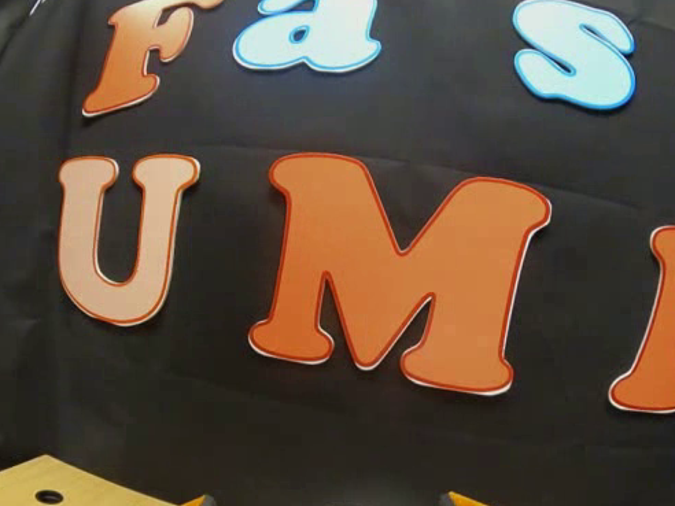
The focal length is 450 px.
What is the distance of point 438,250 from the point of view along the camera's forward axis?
1.743ft

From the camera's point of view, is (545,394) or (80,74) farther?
(80,74)

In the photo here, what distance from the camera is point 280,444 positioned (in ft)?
1.889

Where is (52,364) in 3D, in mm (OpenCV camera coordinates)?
(-536, 216, 671)

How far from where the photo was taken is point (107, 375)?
640mm

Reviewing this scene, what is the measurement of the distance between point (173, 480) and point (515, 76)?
2.920 feet

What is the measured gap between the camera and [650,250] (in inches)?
18.71

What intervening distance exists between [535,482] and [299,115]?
675 millimetres

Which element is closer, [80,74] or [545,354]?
[545,354]

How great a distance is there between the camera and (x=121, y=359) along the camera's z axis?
634 mm

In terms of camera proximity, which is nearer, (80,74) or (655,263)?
(655,263)

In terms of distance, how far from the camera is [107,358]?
2.100 feet

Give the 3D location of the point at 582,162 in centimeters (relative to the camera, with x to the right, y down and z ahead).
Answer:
(31.8, -14.6, 50.1)

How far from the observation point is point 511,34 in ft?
1.728

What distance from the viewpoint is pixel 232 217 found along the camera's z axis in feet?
1.952

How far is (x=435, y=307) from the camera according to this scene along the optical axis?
529 mm

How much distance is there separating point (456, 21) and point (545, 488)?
779 millimetres

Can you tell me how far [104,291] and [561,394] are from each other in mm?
705

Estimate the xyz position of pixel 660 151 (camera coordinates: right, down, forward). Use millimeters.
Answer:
(447, -182, 475)

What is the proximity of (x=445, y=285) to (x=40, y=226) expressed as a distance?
0.709 m

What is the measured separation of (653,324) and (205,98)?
2.431ft
